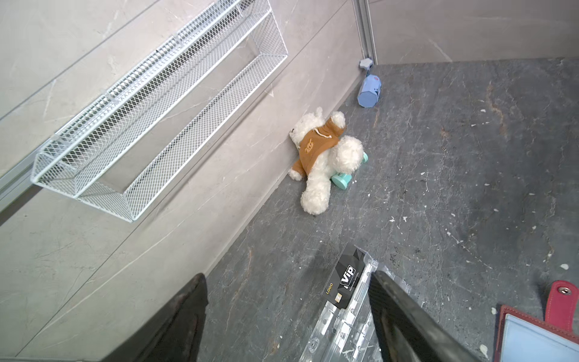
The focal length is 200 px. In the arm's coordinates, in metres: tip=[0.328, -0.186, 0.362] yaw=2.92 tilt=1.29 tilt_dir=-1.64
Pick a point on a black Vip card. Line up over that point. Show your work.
Black Vip card: at (344, 277)
Going straight down, the gripper lands at: (390, 357)
Error right in the image ≈ -0.026 m
Error up in the image ≈ 0.084 m
Image right, in the arm's axes = (cos(yaw), sin(yaw)) = (cos(2.92), sin(2.92)) = (-0.976, 0.220)
Image up, in the arm's axes = (-sin(yaw), cos(yaw)) = (-0.220, -0.976)
Move = error right × image right + error up × image up = -0.026 × (-0.976, 0.220) + 0.084 × (-0.220, -0.976) = (0.007, -0.088) m
Goal = tip + move = (0.328, -0.186) + (0.007, -0.088) = (0.335, -0.274) m
Length of the move = √(0.007² + (-0.088)²) = 0.088 m
Already lined up (within 0.02 m)? 0.088 ≥ 0.02, so no
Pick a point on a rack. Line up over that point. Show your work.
Rack: at (105, 130)
Going straight down, the gripper lands at: (390, 357)
Error right in the image ≈ -0.327 m
Error up in the image ≈ 0.270 m
Image right, in the arm's axes = (cos(yaw), sin(yaw)) = (cos(2.92), sin(2.92)) = (-0.976, 0.220)
Image up, in the arm's axes = (-sin(yaw), cos(yaw)) = (-0.220, -0.976)
Move = error right × image right + error up × image up = -0.327 × (-0.976, 0.220) + 0.270 × (-0.220, -0.976) = (0.260, -0.335) m
Goal = tip + move = (0.328, -0.186) + (0.260, -0.335) = (0.588, -0.521) m
Length of the move = √(0.260² + (-0.335)²) = 0.424 m
Already lined up (within 0.02 m)? 0.424 ≥ 0.02, so no
